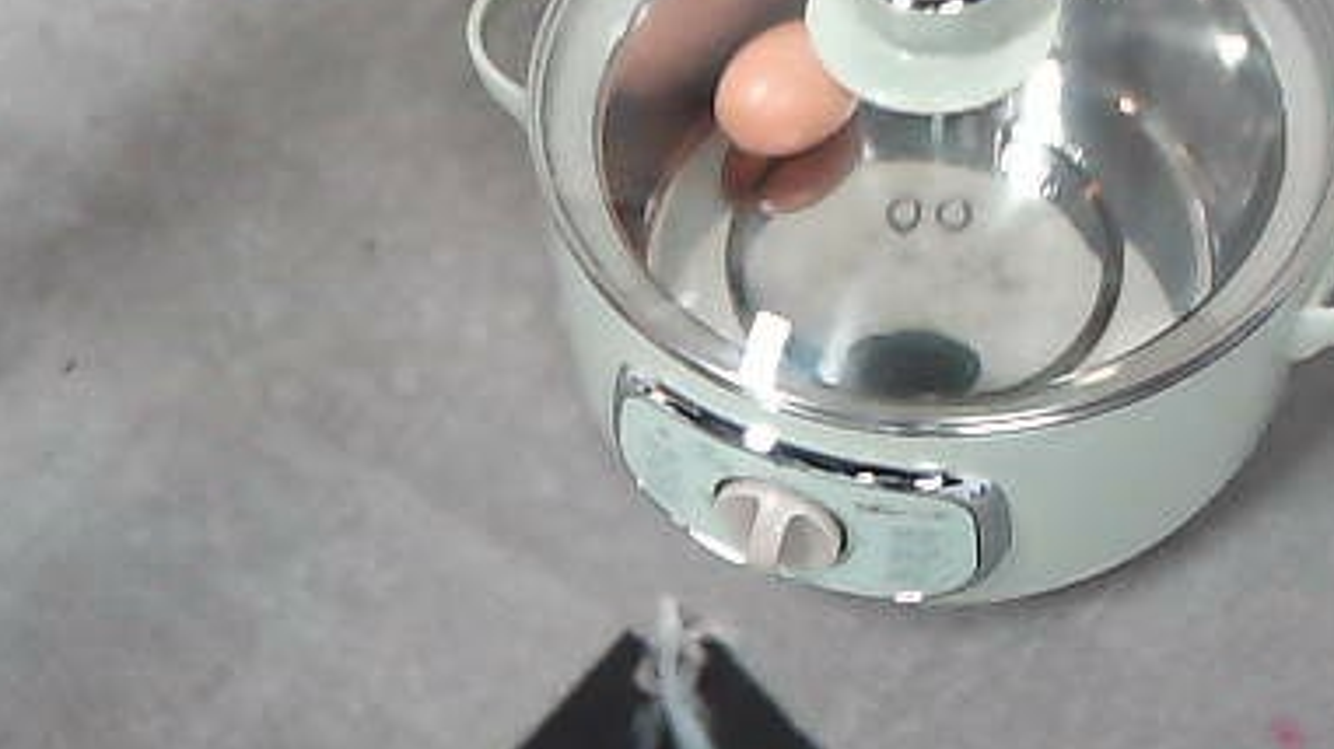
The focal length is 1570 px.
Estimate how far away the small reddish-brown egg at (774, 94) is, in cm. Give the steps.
Physical span ≈ 4.0 cm
Endpoints: (743, 49), (809, 144)
Apparent span = √((809 - 743)² + (144 - 49)²) = 116 px
Depth = focal length · physical span / apparent span = 1570 · 4.0 / 116 = 54.1 cm
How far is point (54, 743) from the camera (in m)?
0.53
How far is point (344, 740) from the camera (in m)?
0.52
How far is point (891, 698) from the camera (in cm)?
50.8
